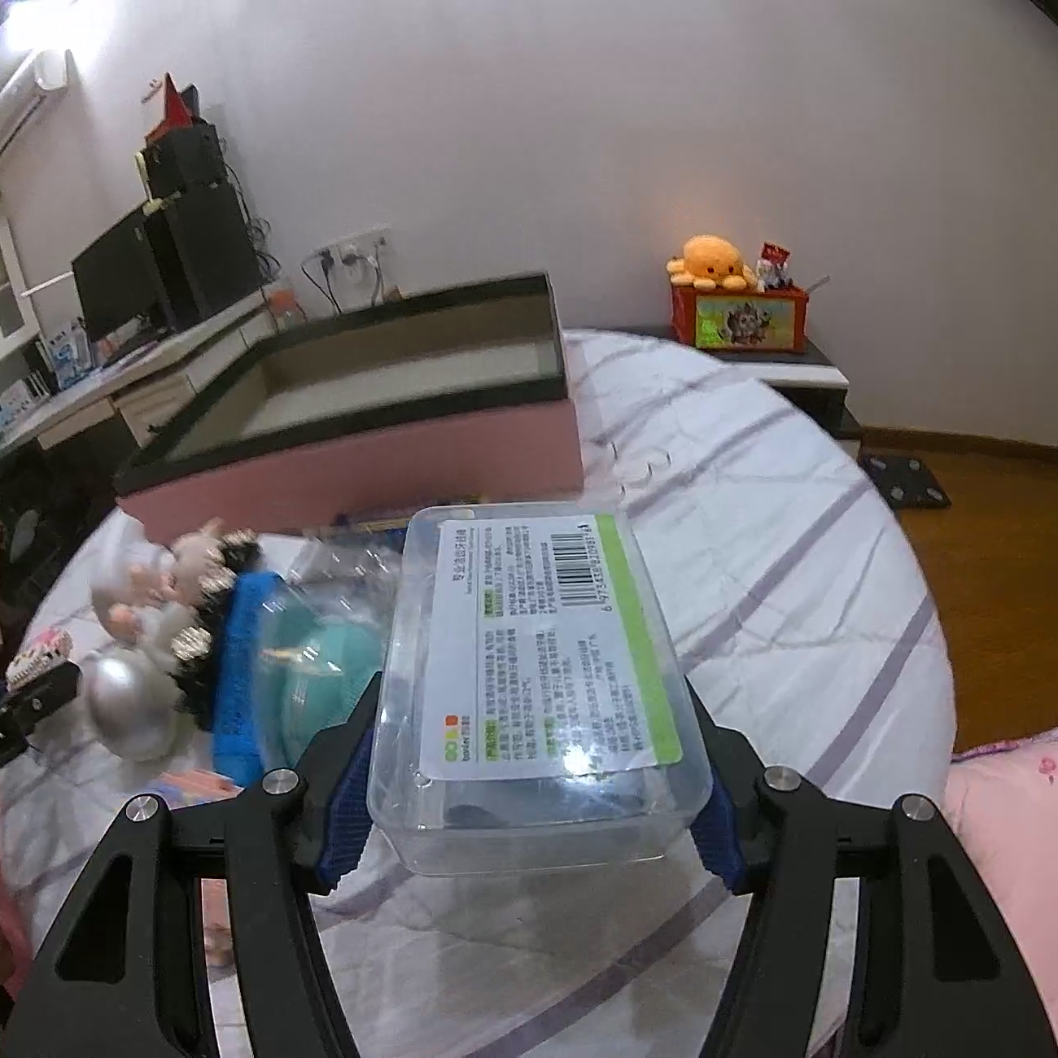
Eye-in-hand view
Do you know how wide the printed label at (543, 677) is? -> 4.4 cm
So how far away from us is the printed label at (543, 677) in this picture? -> 9.1 cm
